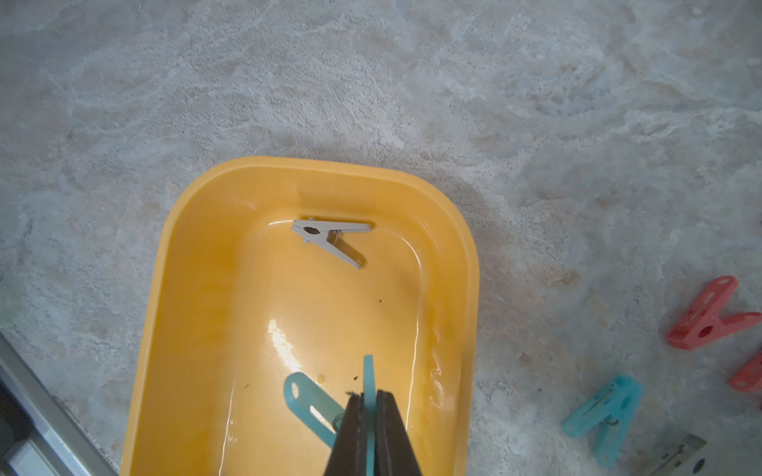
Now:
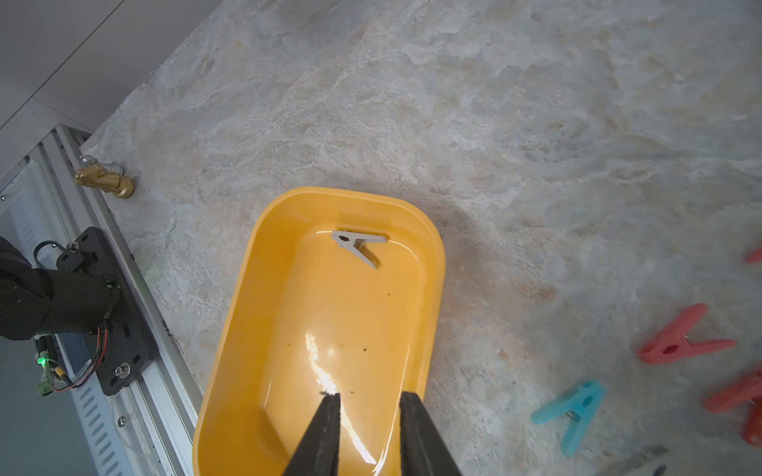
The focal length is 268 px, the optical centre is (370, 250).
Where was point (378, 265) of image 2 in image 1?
[363, 264]
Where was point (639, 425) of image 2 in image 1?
[669, 415]
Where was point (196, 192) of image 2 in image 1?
[61, 171]
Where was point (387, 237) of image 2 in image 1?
[372, 224]
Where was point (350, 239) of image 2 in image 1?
[321, 231]
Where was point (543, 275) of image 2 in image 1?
[564, 257]
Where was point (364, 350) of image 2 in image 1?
[355, 379]
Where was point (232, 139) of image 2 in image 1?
[112, 84]
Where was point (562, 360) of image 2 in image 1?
[589, 355]
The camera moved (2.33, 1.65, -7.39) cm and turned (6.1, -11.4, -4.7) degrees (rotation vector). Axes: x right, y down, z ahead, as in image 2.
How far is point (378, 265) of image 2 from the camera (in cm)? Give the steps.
In image 1: (363, 264)
Lens distortion: small
With the camera's turn undone = (363, 264) rotated by (-6.1, 11.4, 4.7) degrees = (415, 295)
Disparity in x = 415 - 378 = 37 px
Pixels from centre = 415 - 370 = 45 px
Depth = (focal length * move right - pixels from centre * move ahead) / disparity = (268 * 2.33 - 45 * (-7.39)) / 37 = (624.44 - (-332.55)) / 37 = 956.99 / 37 = 25.9 cm
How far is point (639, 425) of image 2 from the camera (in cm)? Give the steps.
In image 1: (669, 415)
Lens distortion: small, but non-square pixels can throw off triangulation
Depth by eye ≈ 20.0 cm
